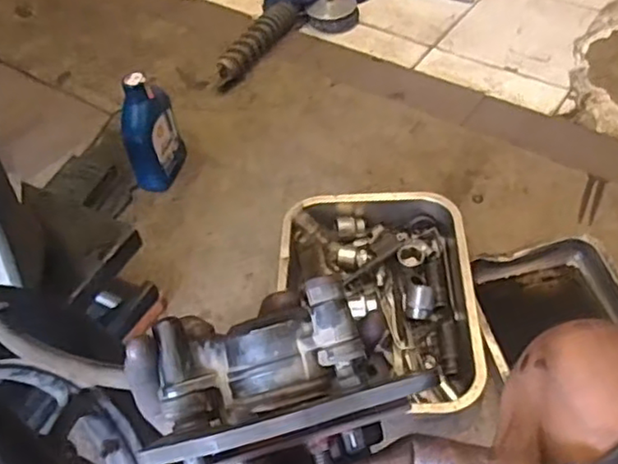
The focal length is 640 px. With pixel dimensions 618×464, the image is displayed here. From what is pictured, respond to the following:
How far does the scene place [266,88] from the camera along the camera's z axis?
1365 mm

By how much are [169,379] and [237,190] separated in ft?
3.023

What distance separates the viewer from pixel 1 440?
456 mm

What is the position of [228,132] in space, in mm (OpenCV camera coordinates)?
(-162, -198, 1290)

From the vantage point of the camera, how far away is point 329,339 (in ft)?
0.797

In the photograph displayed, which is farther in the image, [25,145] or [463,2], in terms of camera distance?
[463,2]

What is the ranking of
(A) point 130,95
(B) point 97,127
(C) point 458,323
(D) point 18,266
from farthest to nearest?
(B) point 97,127
(A) point 130,95
(C) point 458,323
(D) point 18,266

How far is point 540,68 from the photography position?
138.6 centimetres

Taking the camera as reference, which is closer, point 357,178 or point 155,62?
point 357,178

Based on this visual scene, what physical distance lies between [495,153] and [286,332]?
98.4 cm

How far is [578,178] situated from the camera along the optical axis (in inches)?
43.83

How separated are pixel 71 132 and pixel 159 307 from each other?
1.793ft

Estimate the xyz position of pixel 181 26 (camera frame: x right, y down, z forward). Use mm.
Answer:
(-316, -507, 1598)

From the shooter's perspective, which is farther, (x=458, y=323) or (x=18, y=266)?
(x=458, y=323)

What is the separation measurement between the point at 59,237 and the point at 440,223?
1.830ft

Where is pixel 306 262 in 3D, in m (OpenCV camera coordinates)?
(-0.004, 0.047, 1.006)

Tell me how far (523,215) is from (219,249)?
50.8 cm

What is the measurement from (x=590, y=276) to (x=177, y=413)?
2.689ft

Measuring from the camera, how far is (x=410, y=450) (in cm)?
27.1

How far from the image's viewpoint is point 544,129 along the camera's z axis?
1223 millimetres

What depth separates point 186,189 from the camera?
1209mm

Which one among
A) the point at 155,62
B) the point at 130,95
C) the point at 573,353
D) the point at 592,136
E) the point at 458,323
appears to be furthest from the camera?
the point at 155,62

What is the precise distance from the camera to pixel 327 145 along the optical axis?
122.5 centimetres
